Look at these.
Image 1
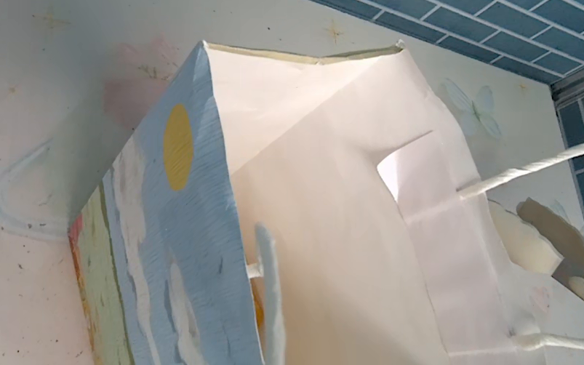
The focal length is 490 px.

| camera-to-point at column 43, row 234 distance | 36.9 cm |
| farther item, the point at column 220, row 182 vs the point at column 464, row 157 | the point at column 464, row 157 |
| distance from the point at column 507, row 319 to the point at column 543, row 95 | 73.6 cm |
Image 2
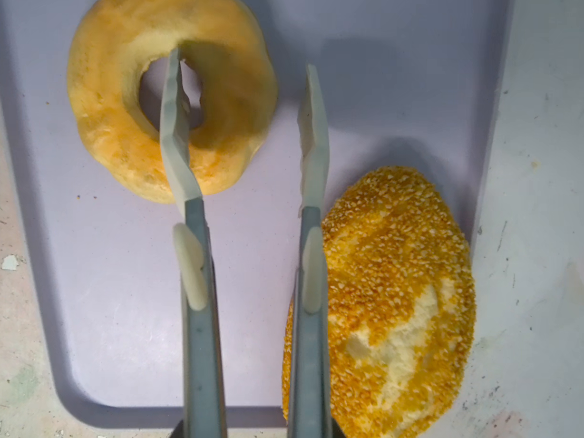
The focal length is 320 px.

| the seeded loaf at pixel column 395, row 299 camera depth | 15.7 cm |
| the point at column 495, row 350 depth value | 23.7 cm |
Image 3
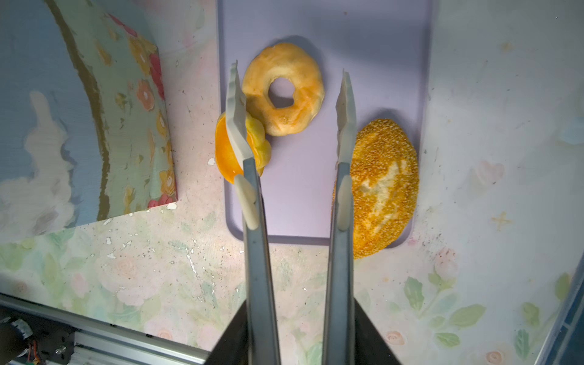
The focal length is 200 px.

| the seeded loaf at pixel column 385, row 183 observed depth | 22.9 cm |
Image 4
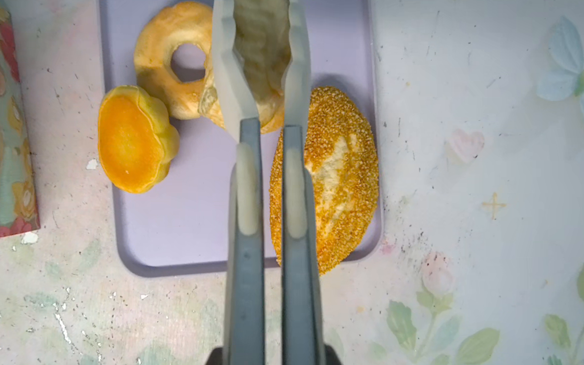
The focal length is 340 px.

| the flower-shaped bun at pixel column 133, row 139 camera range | 28.3 cm |
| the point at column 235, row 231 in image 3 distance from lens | 31.1 cm |
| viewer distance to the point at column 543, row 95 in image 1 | 84.3 cm |
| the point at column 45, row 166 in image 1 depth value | 38.4 cm |
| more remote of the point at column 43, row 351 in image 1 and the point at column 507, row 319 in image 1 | the point at column 43, row 351 in image 1 |
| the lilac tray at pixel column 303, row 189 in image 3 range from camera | 29.8 cm |
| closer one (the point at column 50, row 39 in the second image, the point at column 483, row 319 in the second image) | the point at column 50, row 39 in the second image |
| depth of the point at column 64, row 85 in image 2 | 17.3 cm |
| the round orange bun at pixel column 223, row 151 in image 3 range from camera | 25.4 cm |
